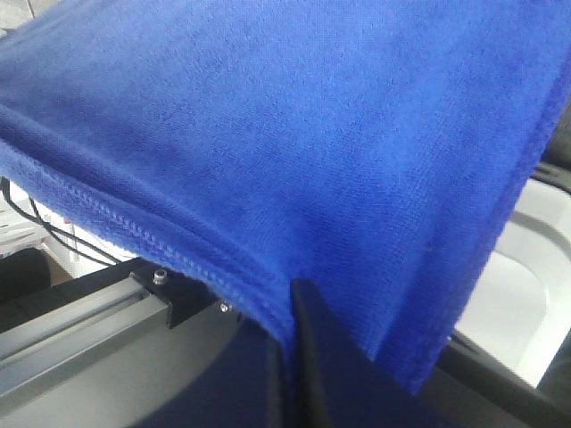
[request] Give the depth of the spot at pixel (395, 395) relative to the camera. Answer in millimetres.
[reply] The camera is 68 mm from the spot at pixel (395, 395).
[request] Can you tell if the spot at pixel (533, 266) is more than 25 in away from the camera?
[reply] no
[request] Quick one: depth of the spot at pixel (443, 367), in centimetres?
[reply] The spot at pixel (443, 367) sits about 30.6 cm away.
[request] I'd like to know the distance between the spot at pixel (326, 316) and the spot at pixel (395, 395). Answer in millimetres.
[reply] Approximately 29 mm.
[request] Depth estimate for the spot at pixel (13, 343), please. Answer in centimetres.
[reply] The spot at pixel (13, 343) sits about 25.2 cm away.
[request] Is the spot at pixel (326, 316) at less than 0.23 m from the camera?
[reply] yes
